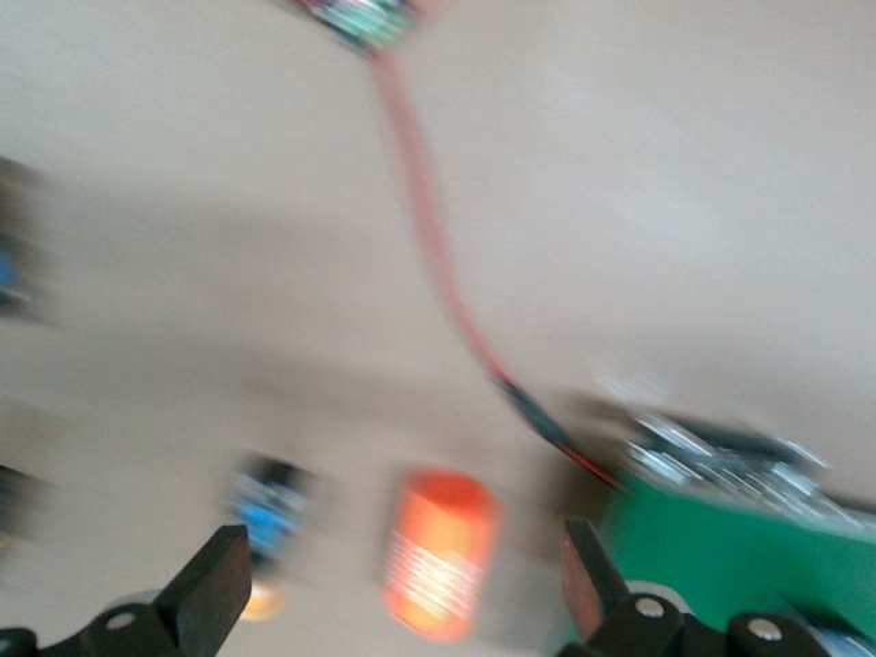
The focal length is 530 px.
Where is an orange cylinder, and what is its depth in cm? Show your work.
Location: (445, 533)
Edge pixels: (419, 633), (459, 473)
Span in pixels = sqrt((459 - 419)^2 + (633 - 473)^2) = 165 px
Physical span: about 9.2 cm
Distance = focal length * physical span / span in pixels = 530 * 9.2 / 165 = 29.6 cm
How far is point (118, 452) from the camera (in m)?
0.303
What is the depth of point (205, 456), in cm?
30.9
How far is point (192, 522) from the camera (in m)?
0.318
